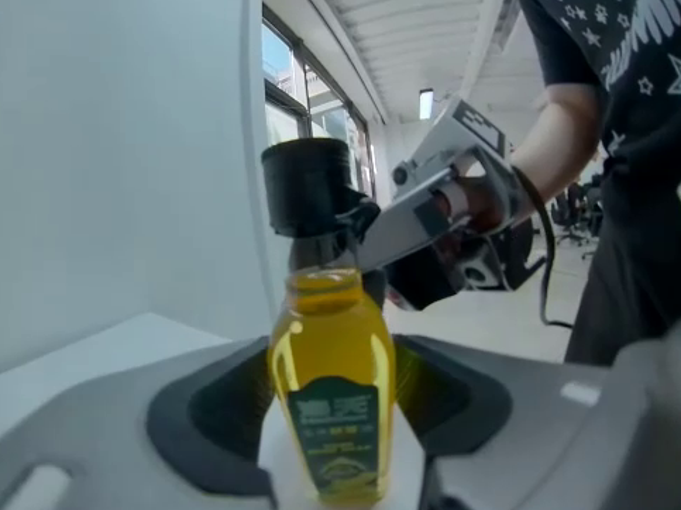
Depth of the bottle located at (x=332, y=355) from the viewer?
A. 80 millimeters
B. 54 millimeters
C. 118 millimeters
A
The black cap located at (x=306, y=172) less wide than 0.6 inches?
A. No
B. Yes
A
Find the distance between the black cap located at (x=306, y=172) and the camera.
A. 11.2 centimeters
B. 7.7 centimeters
B
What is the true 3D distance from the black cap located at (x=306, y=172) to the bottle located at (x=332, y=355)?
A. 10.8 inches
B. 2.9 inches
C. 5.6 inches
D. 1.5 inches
B
